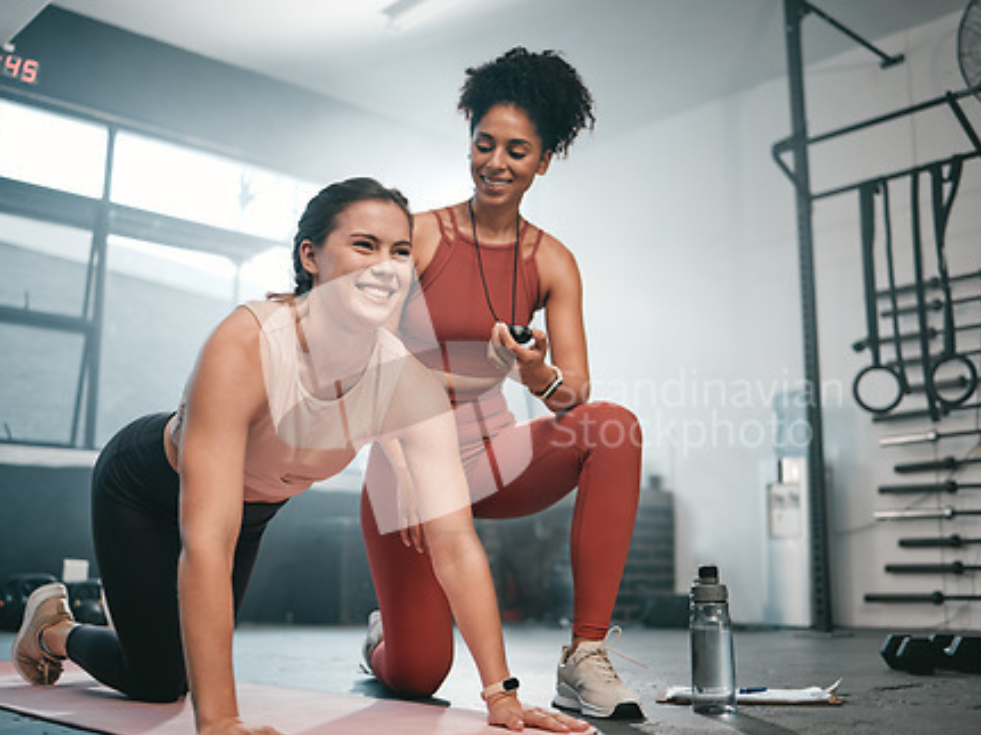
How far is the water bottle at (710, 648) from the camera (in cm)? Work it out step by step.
Opposite edges: (712, 564), (714, 714)
Actual size ≈ 28.1 cm
Apparent size = sqrt((714 - 712)^2 + (714 - 564)^2) = 150 px
Focal length ≈ 930 px
Distance from the camera = focal length * actual size / apparent size = 930 * 28.1 / 150 = 174.2 cm
